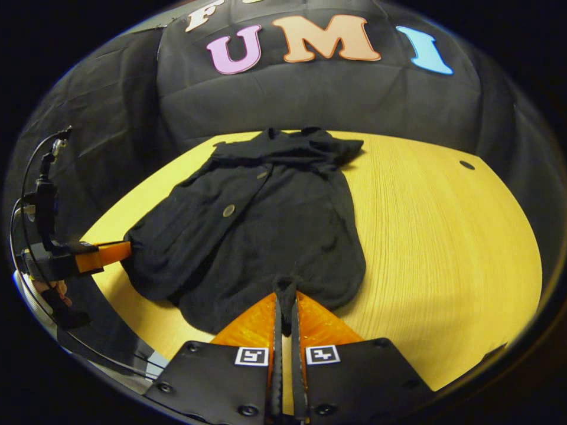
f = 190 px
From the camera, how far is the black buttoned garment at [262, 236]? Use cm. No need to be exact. 23
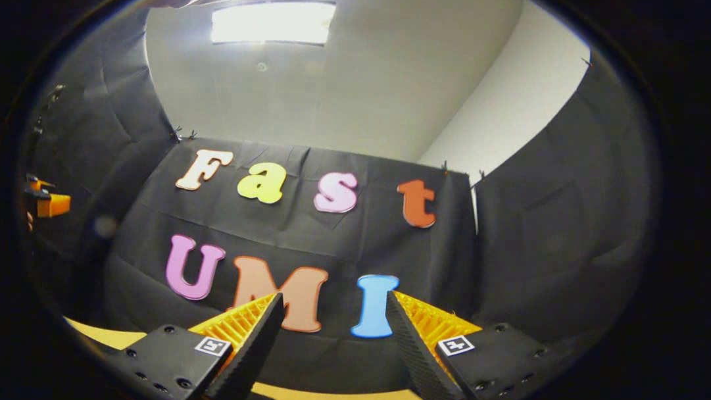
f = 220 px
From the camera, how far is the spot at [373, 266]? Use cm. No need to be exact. 96
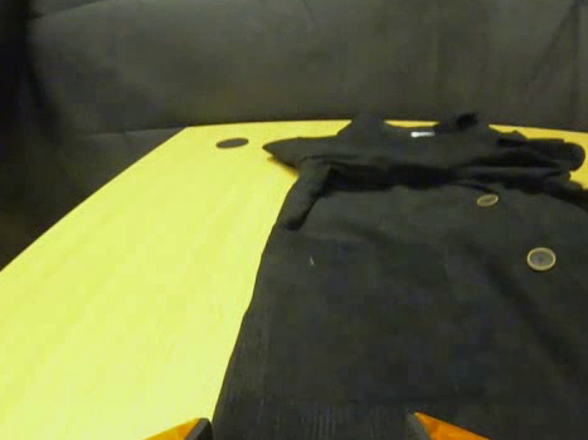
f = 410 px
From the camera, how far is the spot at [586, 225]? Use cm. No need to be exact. 31
